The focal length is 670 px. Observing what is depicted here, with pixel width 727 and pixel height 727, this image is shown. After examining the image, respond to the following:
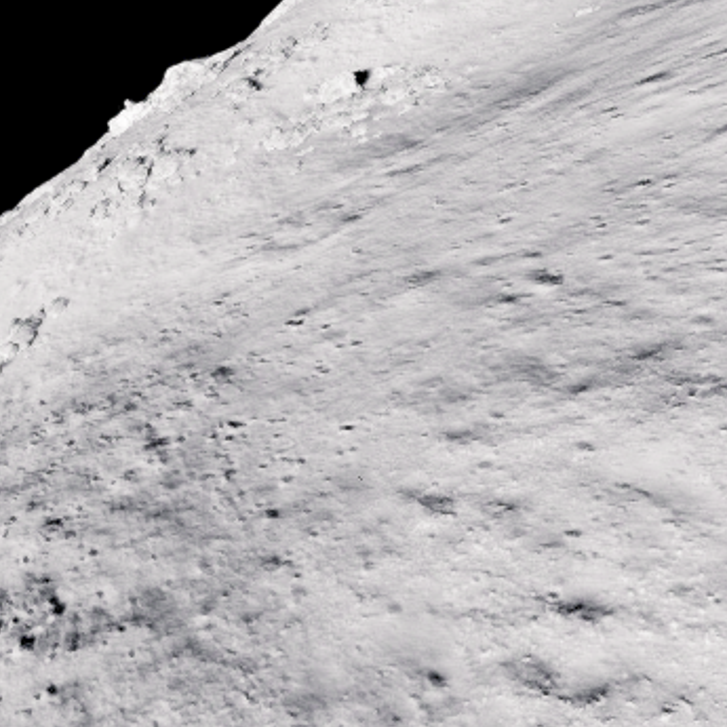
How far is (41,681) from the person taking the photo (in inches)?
519

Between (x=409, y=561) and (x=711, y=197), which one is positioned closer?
(x=409, y=561)

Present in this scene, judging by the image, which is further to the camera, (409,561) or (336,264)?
(336,264)

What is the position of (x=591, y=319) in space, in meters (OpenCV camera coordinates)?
(4.53, -0.92, 13.19)

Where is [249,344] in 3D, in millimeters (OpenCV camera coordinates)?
(-3408, -653, 20570)

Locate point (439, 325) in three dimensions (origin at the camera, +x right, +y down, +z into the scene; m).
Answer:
(1.80, -0.94, 15.76)

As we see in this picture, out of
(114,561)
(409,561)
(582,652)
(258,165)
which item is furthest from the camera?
(258,165)

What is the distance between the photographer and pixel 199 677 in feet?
37.4

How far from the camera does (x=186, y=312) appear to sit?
26.9 meters

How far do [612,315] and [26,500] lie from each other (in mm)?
16815

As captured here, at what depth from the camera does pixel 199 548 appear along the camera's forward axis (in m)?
13.9

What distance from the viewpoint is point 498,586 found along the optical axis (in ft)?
32.5

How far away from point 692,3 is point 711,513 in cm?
2373

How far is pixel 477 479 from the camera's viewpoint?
11.7m

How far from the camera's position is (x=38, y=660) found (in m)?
13.7

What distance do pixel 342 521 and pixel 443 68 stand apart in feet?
94.9

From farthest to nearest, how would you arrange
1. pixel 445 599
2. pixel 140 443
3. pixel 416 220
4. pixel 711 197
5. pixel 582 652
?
pixel 416 220 > pixel 140 443 > pixel 711 197 > pixel 445 599 > pixel 582 652

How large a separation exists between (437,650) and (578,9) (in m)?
32.7

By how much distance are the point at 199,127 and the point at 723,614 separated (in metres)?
42.1

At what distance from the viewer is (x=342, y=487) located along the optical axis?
13230 millimetres

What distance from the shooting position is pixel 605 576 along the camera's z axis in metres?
9.17

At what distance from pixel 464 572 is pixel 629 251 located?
790cm

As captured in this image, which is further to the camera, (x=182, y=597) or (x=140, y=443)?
(x=140, y=443)
